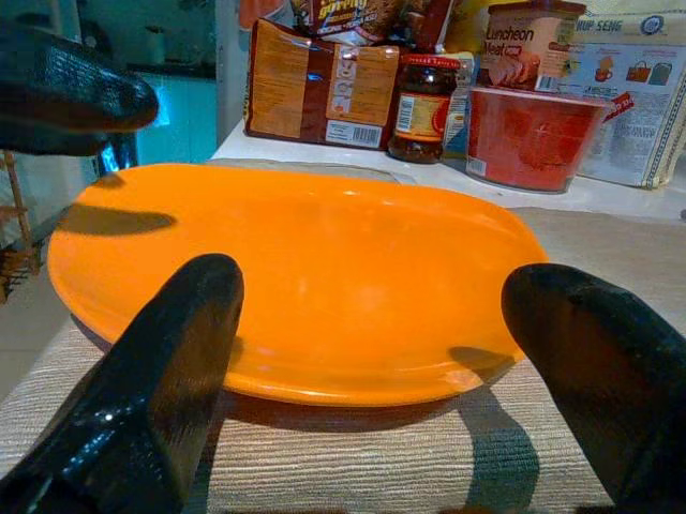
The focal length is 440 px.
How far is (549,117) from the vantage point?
0.366m

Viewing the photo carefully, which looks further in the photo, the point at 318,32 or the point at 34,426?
the point at 318,32

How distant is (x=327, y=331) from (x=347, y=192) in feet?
0.496

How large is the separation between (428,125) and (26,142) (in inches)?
14.53

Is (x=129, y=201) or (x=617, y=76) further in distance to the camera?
(x=617, y=76)

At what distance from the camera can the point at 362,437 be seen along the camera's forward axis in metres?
0.117

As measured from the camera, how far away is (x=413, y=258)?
21.5 cm

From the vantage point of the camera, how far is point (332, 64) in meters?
0.459

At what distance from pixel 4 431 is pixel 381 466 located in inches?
3.70

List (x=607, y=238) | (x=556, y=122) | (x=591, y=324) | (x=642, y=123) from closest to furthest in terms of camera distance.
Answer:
(x=591, y=324)
(x=607, y=238)
(x=556, y=122)
(x=642, y=123)

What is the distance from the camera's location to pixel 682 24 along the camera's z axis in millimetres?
396

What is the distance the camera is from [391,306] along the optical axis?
0.172 m

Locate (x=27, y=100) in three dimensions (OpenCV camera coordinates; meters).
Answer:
(-0.096, -0.046, 0.132)

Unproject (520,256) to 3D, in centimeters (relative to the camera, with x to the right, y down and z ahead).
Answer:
(8.5, 0.2, 20.6)

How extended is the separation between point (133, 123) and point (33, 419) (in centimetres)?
10.0

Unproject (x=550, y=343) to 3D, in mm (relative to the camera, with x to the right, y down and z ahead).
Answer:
(42, 19, 87)

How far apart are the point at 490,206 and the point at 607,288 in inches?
7.44

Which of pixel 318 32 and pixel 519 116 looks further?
pixel 318 32

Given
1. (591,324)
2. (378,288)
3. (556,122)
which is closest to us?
(591,324)

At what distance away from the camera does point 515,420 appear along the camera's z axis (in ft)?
0.419

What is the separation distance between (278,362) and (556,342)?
72 mm

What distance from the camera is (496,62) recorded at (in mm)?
435

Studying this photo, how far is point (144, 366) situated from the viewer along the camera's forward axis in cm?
6.1
